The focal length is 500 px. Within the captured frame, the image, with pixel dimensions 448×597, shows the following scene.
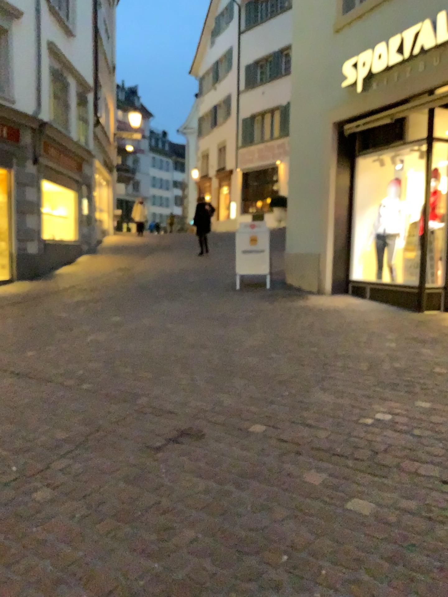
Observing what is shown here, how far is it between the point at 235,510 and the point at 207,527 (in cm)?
15

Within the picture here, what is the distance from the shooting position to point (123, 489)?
2322 mm

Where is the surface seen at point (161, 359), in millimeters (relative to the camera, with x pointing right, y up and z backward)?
(-538, -583, -4371)

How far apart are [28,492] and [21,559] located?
19.8 inches

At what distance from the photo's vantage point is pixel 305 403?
10.5ft

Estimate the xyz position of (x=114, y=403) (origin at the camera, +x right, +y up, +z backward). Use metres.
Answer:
(-0.74, -0.76, -3.42)

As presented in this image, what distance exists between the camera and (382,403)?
3127 mm

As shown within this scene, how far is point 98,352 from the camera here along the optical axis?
185 inches

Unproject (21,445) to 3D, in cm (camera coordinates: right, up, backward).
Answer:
(-116, -89, -290)

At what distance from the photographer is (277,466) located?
2426mm

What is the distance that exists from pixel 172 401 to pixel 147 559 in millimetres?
1572

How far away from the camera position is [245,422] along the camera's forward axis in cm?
297

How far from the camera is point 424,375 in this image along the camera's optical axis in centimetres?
361

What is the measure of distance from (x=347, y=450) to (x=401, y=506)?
52 cm

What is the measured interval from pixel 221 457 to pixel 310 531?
725mm

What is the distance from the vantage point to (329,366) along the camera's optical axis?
155 inches

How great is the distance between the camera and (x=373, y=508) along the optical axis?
205 centimetres
